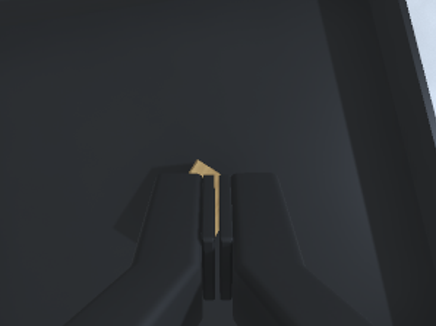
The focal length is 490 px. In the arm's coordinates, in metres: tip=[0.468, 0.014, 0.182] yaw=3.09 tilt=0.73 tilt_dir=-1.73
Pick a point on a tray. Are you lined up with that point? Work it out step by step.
Tray: pixel (161, 91)
Going straight down, the gripper lands at: (188, 201)
Gap right in the picture ~ -0.017 m
Gap up in the picture ~ 0.070 m
Picture right, in the arm's axes = (cos(yaw), sin(yaw)) = (cos(3.09), sin(3.09)) = (-0.999, 0.052)
Picture up, in the arm's axes = (-sin(yaw), cos(yaw)) = (-0.052, -0.999)
Move = gap right * picture right + gap up * picture up = -0.017 * (-0.999, 0.052) + 0.070 * (-0.052, -0.999) = (0.013, -0.071) m
Goal = tip + move = (0.468, 0.014) + (0.013, -0.071) = (0.481, -0.057) m
Distance to move = sqrt(0.013**2 + (-0.071)**2) = 0.072 m
Lined up (within 0.02 m)? 0.072 >= 0.02, so no
